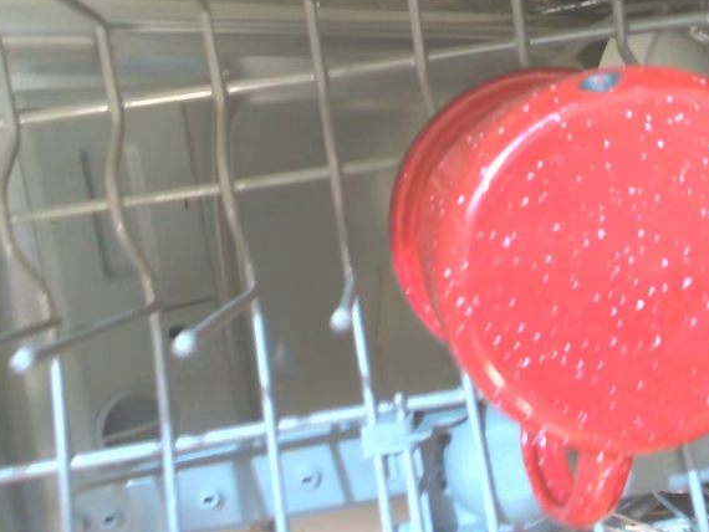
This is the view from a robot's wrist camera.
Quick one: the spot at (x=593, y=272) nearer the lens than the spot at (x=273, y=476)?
Yes.

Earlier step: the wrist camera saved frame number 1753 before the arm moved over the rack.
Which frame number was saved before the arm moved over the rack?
Frame 1753.

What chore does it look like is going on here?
It looks like a dishwasher is being loaded or unloaded.

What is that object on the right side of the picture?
It is a red speckled enamel mug turned upside down.

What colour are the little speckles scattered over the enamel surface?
The speckles are white.

